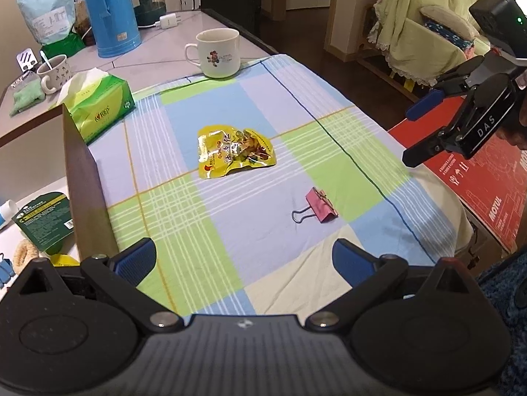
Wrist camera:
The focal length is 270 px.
| the yellow snack packet at (x=235, y=152) end-to-end length | 10.5 cm |
| the checked counter at (x=191, y=256) depth estimate | 29.4 cm |
